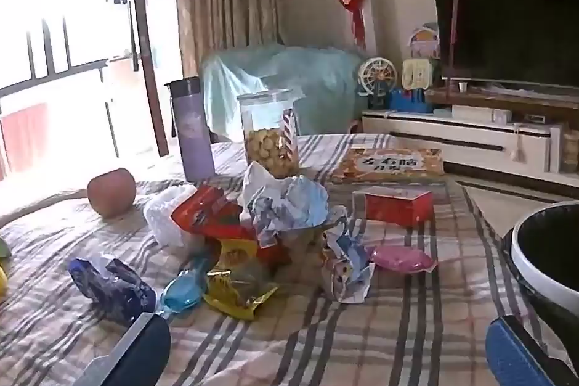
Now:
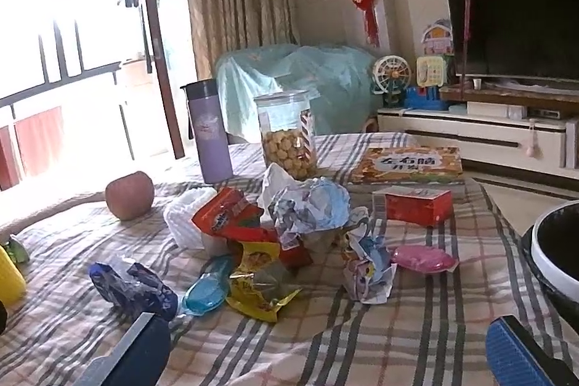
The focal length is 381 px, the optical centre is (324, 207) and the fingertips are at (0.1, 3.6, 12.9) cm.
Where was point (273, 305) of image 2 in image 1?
[250, 303]
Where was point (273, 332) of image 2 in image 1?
[249, 330]
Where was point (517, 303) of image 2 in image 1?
[496, 304]
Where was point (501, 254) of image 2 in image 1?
[481, 256]
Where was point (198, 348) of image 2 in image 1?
[175, 345]
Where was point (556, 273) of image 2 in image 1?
[536, 275]
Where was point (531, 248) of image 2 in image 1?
[511, 249]
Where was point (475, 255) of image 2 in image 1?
[455, 256]
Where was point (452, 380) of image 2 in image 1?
[429, 380]
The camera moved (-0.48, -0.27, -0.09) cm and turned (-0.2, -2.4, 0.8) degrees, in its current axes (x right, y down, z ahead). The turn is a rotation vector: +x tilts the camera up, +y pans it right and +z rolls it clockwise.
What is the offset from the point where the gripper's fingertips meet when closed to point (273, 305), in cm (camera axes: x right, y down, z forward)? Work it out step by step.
Match in image 1: (250, 303)
Lens distortion: small
Without the rotation = (250, 303) rotated by (0.2, 2.4, -0.8) degrees = (268, 302)
Parallax in x = 268 - 273 = -5 px, too small to triangulate
Depth ~ 31.2 cm
Right of the camera ~ -4.4 cm
Down from the camera ~ 8.3 cm
From the fingertips = (right, down, depth) - fingertips = (-4.4, 8.3, 31.2) - (0.1, 3.6, 12.9) = (-4.5, 4.7, 18.3) cm
Between the fingers? no
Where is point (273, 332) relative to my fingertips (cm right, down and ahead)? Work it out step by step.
Match in image 1: (249, 330)
Lens distortion: small
Without the rotation = (249, 330) rotated by (0.2, 2.4, -0.8) degrees = (267, 329)
Parallax in x = 267 - 273 = -6 px, too small to triangulate
Depth ~ 30.1 cm
Right of the camera ~ -4.3 cm
Down from the camera ~ 10.3 cm
From the fingertips = (right, down, depth) - fingertips = (-4.3, 10.3, 30.1) - (0.1, 3.6, 12.9) = (-4.4, 6.7, 17.2) cm
Between the fingers? no
